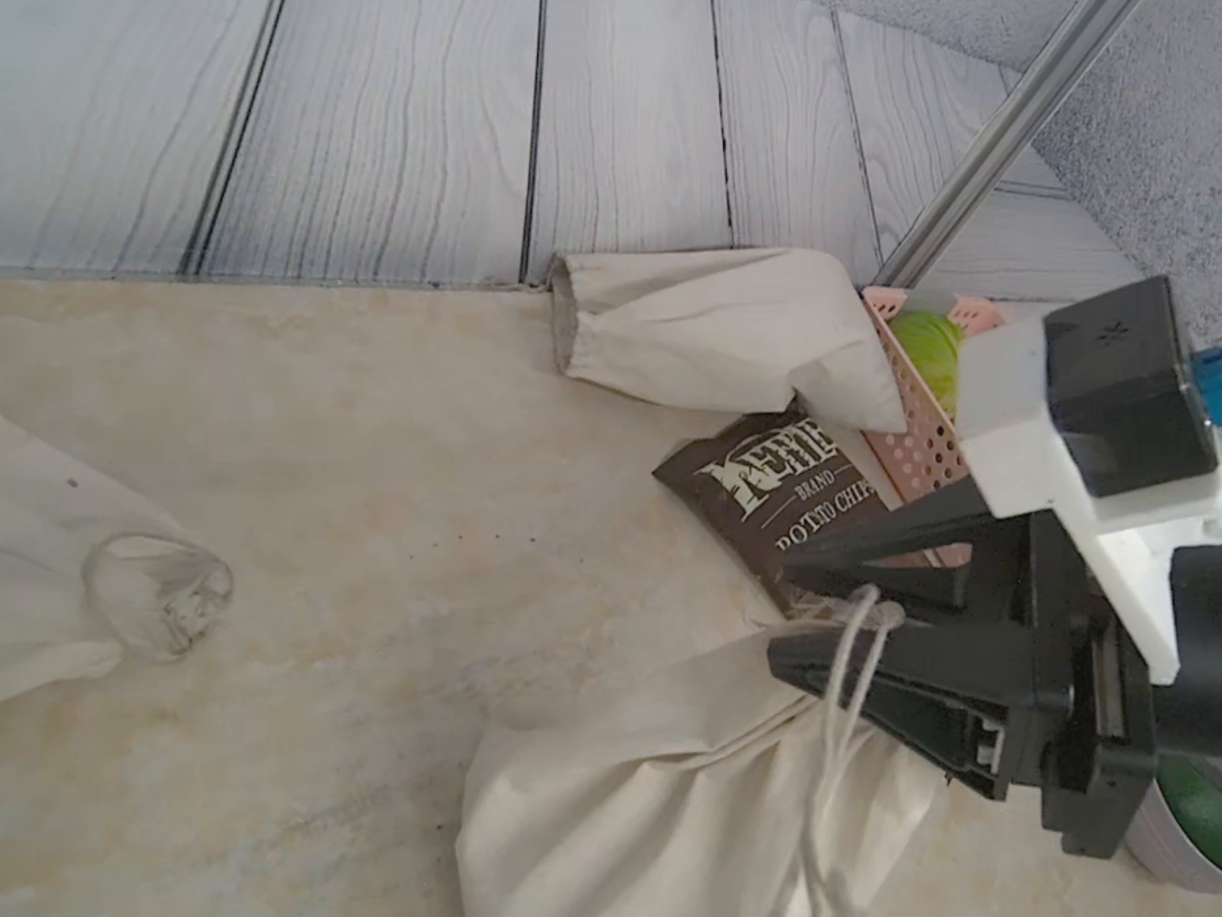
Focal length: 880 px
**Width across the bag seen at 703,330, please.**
123 millimetres

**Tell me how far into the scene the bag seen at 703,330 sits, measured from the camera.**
640 millimetres

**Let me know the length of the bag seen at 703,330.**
265 millimetres

